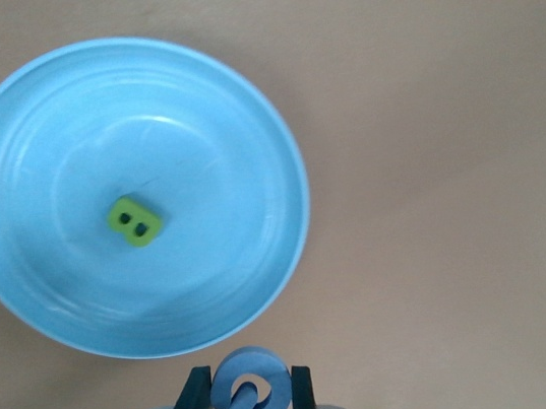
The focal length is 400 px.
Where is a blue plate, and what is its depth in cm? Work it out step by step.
Pixel: (145, 121)
Edges: (131, 38), (131, 357)
Size in the image = 357 - 38 = 319 px
True size ≈ 19.5 cm
Distance from the camera = focal length × true size / size in the image = 400 × 19.5 / 319 = 24.5 cm
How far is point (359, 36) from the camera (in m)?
0.245
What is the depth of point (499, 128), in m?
0.293
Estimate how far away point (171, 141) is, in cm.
23.8
